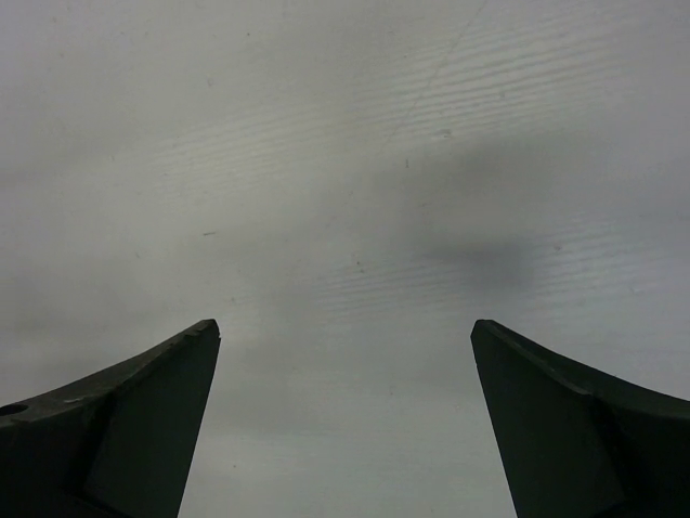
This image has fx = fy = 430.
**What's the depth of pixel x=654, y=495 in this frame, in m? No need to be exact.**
0.06 m

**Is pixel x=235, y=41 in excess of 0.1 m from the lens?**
yes

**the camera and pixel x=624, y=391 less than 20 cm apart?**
yes

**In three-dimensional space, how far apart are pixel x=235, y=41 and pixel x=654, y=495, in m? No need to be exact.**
0.24 m

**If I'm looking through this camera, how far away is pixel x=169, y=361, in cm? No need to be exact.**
11 cm

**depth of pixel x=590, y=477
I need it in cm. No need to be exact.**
8 cm

